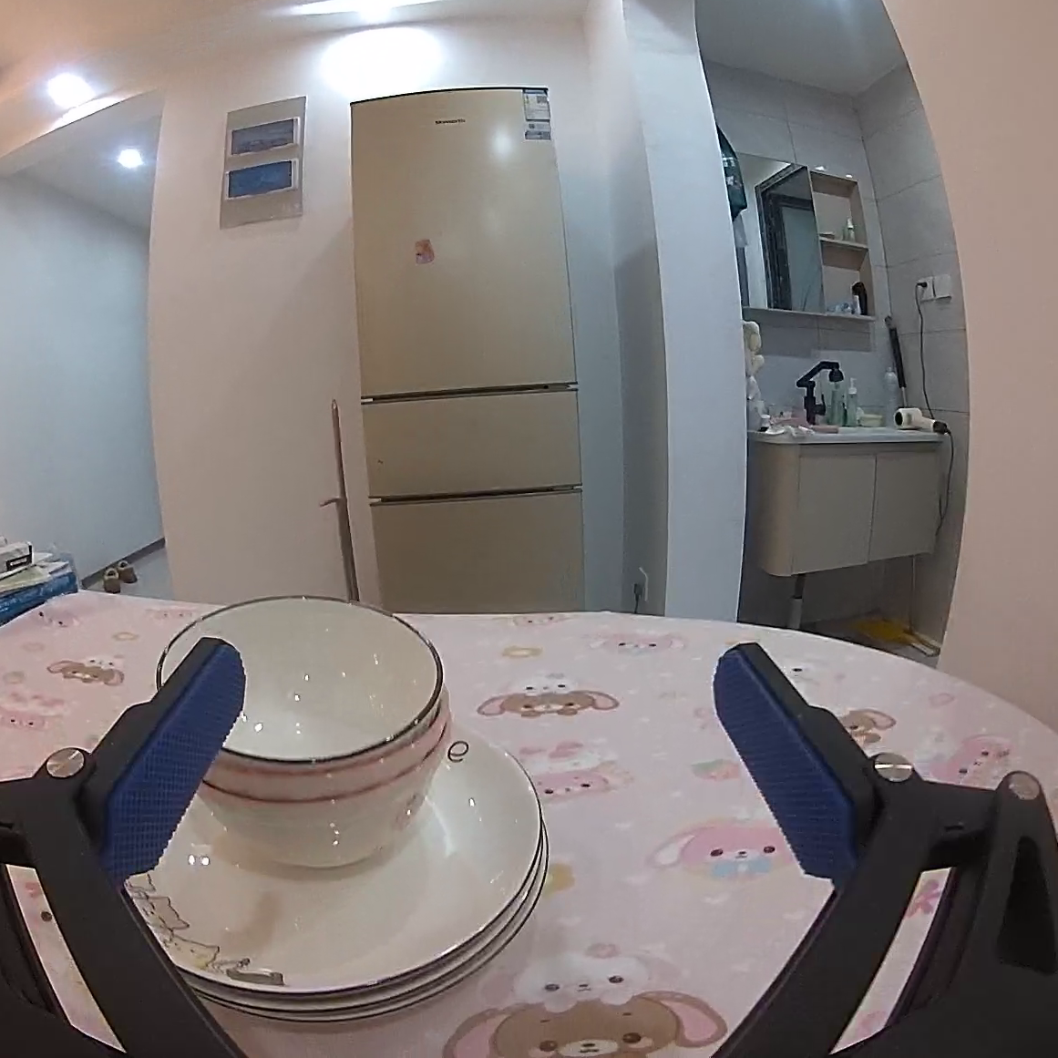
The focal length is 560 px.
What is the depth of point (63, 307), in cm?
256.7
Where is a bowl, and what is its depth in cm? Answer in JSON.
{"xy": [343, 681], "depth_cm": 23.8}
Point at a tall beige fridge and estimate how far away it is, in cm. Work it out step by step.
Position in the image: (469, 389)
Edge pixels: (361, 357), (572, 347)
Size in pixels = √((572 − 361)² + (357 − 347)²) = 211 px
Physical size ≈ 51.2 cm
Depth = focal length × physical size ÷ size in pixels = 560 × 51.2 ÷ 211 = 135.9 cm
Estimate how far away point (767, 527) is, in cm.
150.7
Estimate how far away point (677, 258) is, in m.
1.345
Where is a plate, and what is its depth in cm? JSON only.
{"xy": [237, 919], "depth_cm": 16.6}
